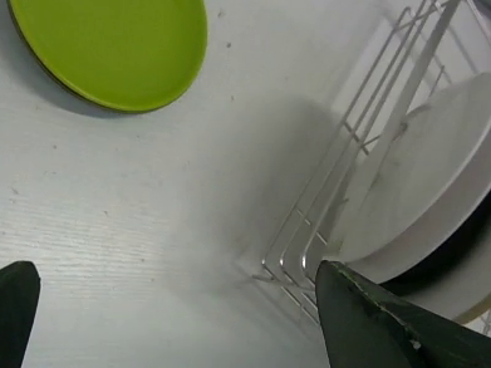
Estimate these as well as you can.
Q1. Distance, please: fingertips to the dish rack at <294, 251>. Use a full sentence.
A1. Measured from the fingertips, the dish rack at <294, 251> is 29.8 cm away.

